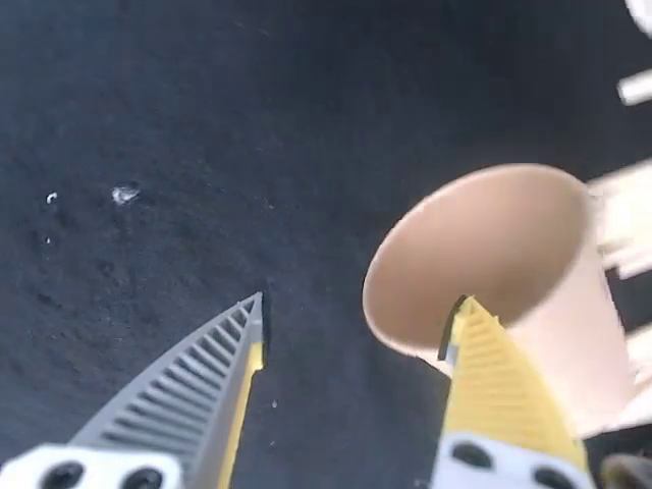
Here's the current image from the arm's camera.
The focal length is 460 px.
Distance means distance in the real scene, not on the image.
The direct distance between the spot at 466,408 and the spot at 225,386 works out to five centimetres.
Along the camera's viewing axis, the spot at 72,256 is nineteen centimetres out.
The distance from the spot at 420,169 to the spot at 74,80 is thirteen centimetres.
